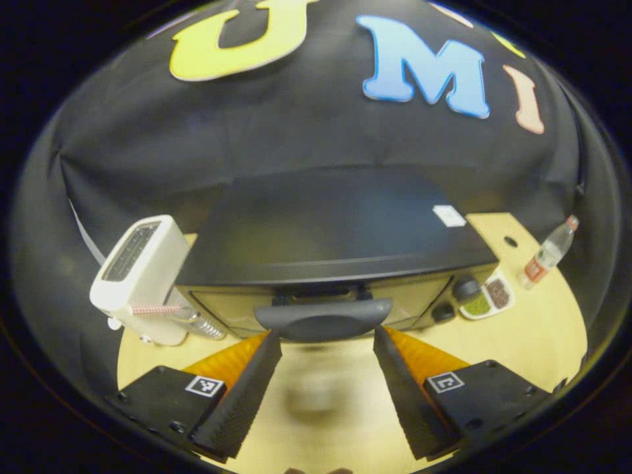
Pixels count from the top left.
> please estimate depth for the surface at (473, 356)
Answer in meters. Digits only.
0.20
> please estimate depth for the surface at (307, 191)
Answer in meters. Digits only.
0.25
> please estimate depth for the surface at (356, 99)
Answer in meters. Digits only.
0.34
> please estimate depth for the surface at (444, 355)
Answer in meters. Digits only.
0.09
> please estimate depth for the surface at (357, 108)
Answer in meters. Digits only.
0.36
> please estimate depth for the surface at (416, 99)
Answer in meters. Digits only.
0.33
